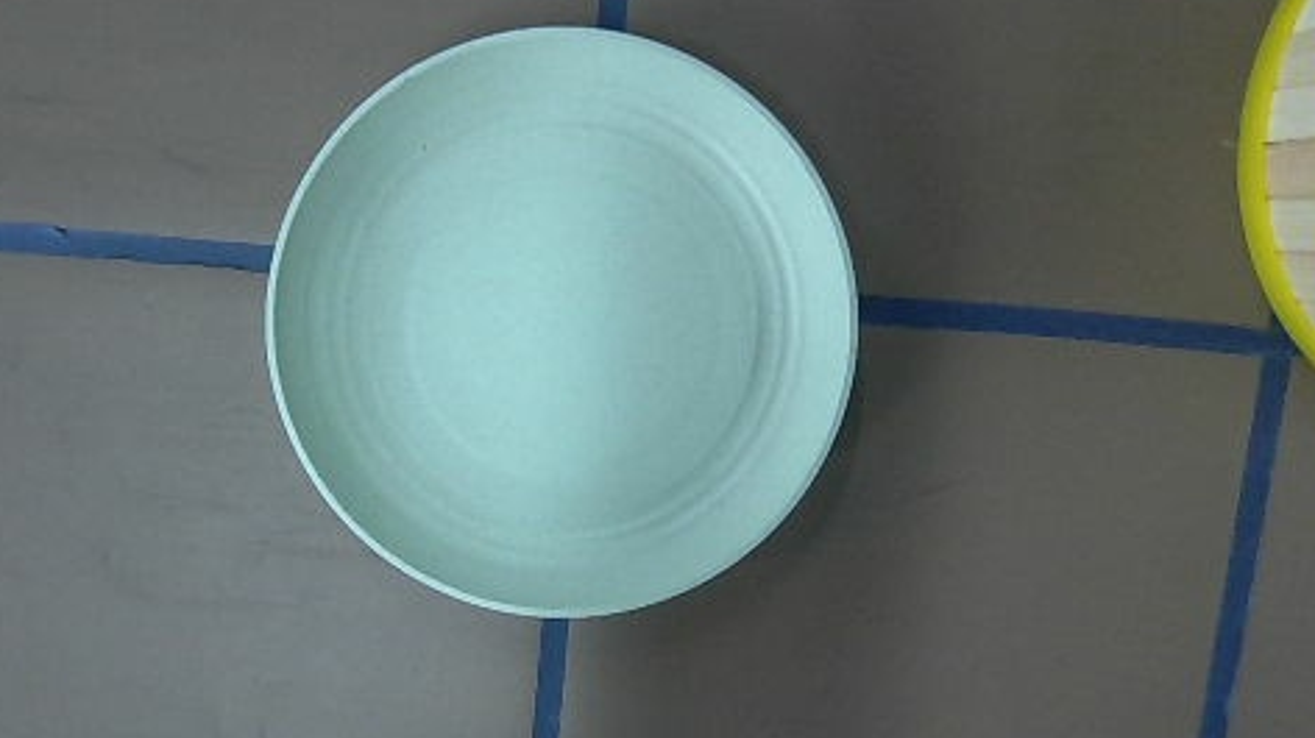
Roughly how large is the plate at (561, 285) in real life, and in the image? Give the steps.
Actual size ~ 20.0 cm
Edge pixels: (268, 323), (856, 323)
Size in pixels = 856 - 268 = 588 px
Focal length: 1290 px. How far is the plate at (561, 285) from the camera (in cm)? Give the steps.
Depth = focal length * actual size / size in pixels = 1290 * 20.0 / 588 = 43.9 cm
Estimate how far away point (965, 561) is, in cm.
46.6
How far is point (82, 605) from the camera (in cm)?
48.6
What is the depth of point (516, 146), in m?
0.45
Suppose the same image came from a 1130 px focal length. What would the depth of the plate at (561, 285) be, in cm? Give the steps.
Depth = focal length * actual size / size in pixels = 1130 * 20.0 / 588 = 38.4 cm
